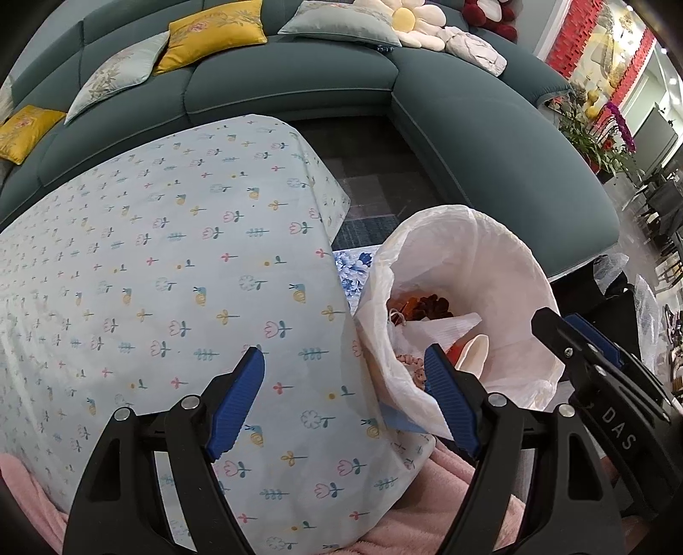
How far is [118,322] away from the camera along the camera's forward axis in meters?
0.20

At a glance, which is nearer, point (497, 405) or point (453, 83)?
point (497, 405)

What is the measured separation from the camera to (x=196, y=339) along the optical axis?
21.2 cm

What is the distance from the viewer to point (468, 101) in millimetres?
564

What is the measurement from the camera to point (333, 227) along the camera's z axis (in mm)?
522

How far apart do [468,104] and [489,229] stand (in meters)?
0.53

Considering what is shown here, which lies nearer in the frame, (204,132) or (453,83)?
(204,132)

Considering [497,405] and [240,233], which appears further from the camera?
[240,233]

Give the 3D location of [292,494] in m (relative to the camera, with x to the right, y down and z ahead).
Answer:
(-0.042, 0.183, 0.164)

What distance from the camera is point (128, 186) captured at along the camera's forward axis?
0.920 feet

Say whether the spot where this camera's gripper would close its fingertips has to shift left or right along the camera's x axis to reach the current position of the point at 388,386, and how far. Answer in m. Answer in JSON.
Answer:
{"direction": "right", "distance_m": 0.034}

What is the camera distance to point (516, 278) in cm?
30.2

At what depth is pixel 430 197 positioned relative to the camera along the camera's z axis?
3.061 ft

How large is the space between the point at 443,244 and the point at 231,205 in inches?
10.54

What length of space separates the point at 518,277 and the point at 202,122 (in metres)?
0.90

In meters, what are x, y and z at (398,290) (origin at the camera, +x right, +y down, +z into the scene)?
(0.089, 0.021, 0.411)

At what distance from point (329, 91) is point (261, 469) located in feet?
3.00

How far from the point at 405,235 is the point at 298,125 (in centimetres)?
104.2

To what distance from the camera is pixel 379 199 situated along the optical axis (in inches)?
35.27

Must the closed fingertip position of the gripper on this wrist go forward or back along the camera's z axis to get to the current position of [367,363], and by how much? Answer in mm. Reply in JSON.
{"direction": "forward", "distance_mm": 94}

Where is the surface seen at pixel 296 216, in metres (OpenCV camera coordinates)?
(-0.050, -0.067, 0.279)

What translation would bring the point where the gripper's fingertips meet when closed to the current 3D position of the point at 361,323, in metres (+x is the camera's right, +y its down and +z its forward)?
(0.016, 0.004, 0.092)

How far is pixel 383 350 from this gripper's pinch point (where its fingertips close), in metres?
0.07

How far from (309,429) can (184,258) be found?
8.26 inches

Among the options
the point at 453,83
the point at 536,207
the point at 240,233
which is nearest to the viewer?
the point at 240,233

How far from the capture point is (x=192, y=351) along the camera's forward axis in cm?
20.6

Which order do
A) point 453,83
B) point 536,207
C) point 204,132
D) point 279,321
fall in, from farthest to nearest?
point 453,83 > point 536,207 > point 204,132 > point 279,321
